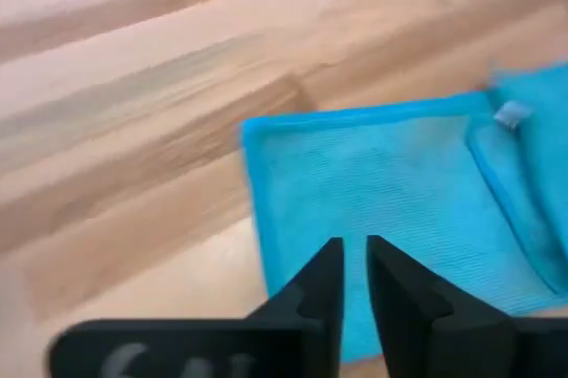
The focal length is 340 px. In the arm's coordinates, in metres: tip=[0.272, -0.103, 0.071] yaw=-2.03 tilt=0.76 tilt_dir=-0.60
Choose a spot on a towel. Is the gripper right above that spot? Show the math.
Towel: at (404, 200)
Where the gripper would land: (319, 288)
Offset right in the picture ≈ 0.053 m
Offset up in the picture ≈ 0.054 m
Picture right, in the arm's axes = (cos(yaw), sin(yaw)) = (cos(-2.03), sin(-2.03)) = (-0.443, -0.896)
Picture up, in the arm's axes = (-sin(yaw), cos(yaw)) = (0.896, -0.443)
Move = offset right × picture right + offset up × picture up = 0.053 × (-0.443, -0.896) + 0.054 × (0.896, -0.443) = (0.025, -0.071) m
New position = tip + move = (0.272, -0.103) + (0.025, -0.071) = (0.297, -0.174) m
Length of the move = √(0.025² + (-0.071)²) = 0.075 m
Lined up (within 0.02 m)? 0.075 ≥ 0.02, so no
